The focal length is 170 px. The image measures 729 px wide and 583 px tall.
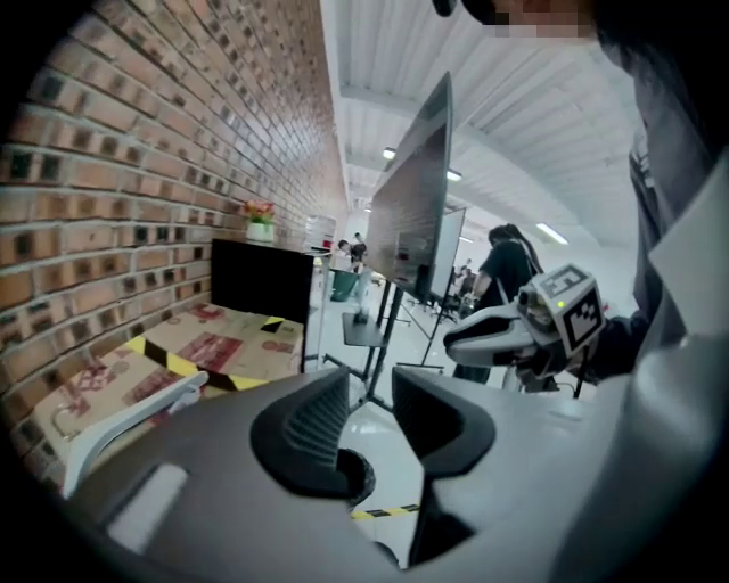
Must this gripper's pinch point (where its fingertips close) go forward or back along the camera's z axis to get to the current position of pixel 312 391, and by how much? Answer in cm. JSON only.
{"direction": "back", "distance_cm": 4.2}

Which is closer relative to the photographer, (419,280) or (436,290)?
(419,280)

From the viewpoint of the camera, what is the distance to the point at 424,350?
2.122m

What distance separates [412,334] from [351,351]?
1161 mm

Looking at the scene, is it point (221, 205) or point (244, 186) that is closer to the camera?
point (221, 205)

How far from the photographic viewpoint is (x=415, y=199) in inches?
19.84

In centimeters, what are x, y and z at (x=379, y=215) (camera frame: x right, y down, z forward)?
(8.3, -44.5, 102.6)

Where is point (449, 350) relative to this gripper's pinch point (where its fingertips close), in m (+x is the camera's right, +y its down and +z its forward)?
(0.091, 0.023, 0.077)

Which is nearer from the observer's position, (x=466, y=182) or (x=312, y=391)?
(x=312, y=391)

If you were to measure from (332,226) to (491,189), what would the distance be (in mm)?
3229

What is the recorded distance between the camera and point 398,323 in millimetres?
2836

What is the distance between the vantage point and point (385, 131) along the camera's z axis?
196.4cm

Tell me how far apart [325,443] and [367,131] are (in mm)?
3110

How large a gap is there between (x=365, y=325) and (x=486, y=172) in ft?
10.078

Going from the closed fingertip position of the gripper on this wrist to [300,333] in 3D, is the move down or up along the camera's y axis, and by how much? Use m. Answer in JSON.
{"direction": "down", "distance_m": 0.088}

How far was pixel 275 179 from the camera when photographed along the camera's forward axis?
78.9cm

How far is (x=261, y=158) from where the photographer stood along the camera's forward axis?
0.606 meters

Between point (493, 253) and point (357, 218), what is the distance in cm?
408.1

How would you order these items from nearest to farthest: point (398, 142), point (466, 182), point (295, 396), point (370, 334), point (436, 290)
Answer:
point (295, 396) → point (370, 334) → point (436, 290) → point (398, 142) → point (466, 182)

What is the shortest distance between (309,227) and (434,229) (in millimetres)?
1071

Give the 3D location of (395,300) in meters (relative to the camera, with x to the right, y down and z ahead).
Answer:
(0.163, 0.075, 0.944)

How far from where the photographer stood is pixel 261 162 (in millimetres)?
617

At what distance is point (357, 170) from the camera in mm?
3349

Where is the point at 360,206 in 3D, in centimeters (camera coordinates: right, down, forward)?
(-16.1, -214.3, 433.6)

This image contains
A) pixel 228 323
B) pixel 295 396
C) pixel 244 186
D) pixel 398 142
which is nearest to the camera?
pixel 295 396

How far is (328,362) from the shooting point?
153.2cm

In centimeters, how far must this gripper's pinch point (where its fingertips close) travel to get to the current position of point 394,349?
206.8
